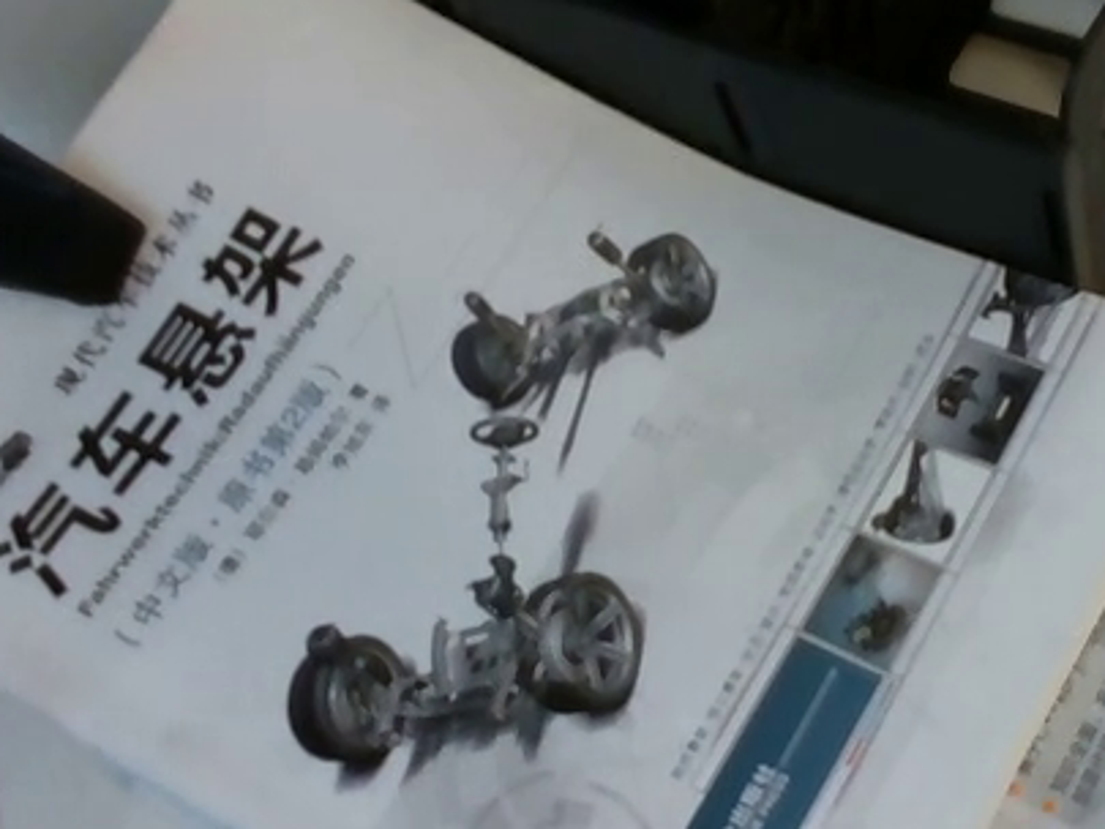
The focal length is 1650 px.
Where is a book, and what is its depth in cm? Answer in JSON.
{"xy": [593, 546], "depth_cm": 35.5}
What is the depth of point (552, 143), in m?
0.388
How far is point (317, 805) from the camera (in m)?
0.350
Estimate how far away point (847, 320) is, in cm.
36.2
